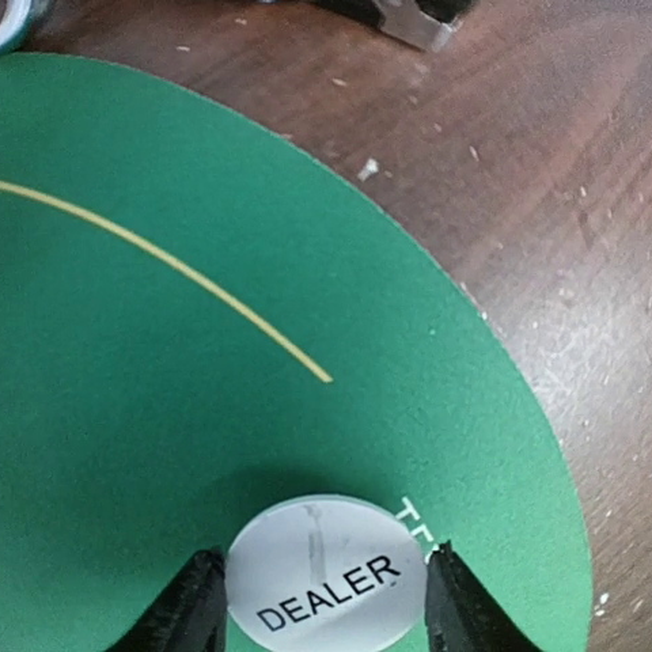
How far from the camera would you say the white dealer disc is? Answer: ~3.5 inches
